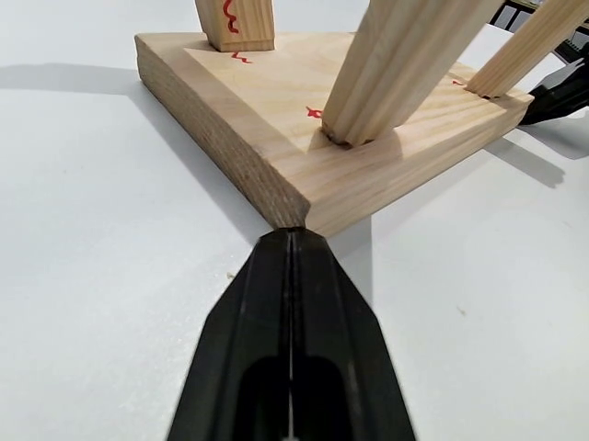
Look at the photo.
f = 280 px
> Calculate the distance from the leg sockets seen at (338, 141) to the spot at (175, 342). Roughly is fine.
9 centimeters
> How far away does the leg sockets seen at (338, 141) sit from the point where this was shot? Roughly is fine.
11 centimeters
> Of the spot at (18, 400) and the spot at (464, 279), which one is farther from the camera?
the spot at (464, 279)
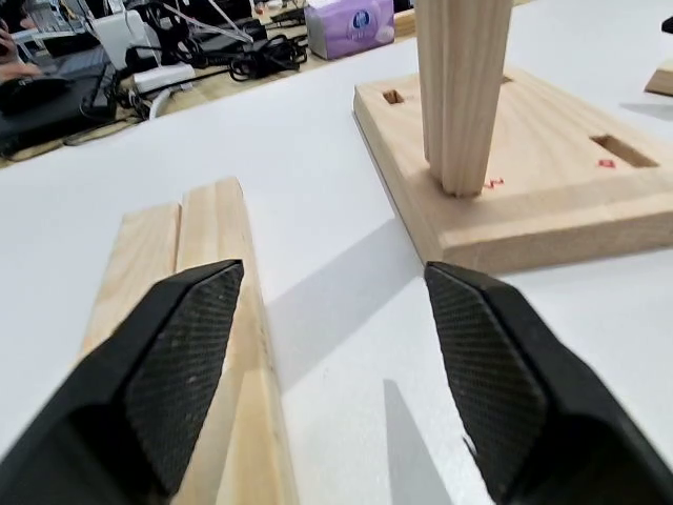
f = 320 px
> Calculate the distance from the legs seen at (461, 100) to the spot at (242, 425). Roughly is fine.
15 centimeters
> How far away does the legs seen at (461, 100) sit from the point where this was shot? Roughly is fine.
13 centimeters
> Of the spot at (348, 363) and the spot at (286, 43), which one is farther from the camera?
the spot at (286, 43)
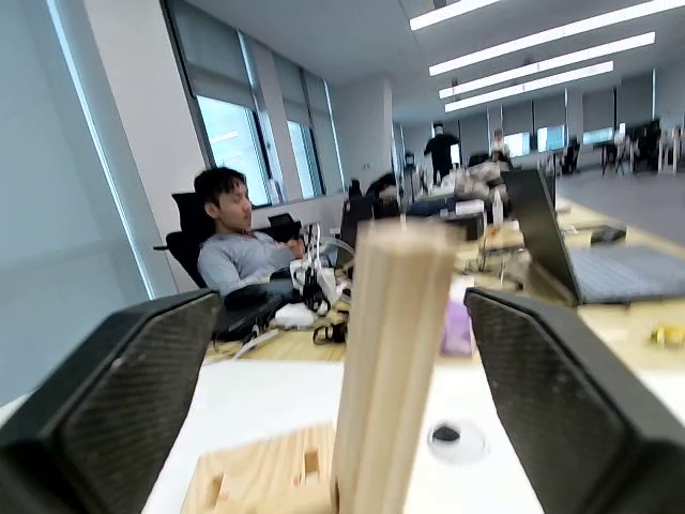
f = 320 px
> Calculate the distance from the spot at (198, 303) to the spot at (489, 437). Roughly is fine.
32 centimeters
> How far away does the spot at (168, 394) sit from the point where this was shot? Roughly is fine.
7 centimeters
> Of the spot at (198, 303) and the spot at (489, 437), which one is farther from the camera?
the spot at (489, 437)
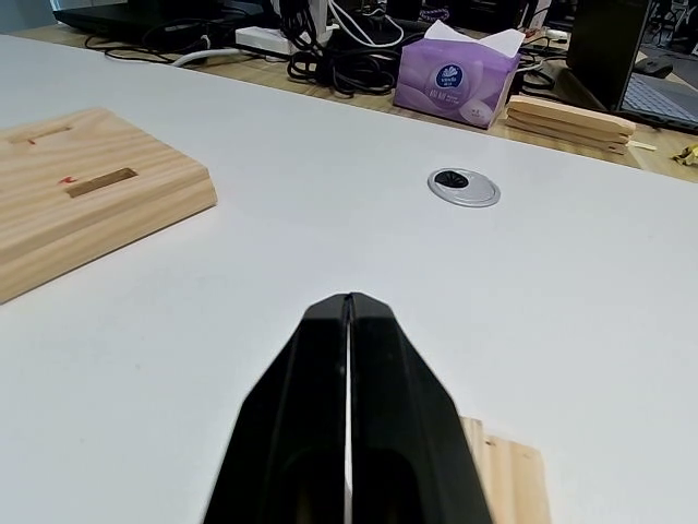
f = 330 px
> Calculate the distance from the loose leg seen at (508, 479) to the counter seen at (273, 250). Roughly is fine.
16 centimeters
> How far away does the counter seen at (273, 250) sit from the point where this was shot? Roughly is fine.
20 centimeters
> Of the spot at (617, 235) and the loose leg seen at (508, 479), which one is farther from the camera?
the spot at (617, 235)
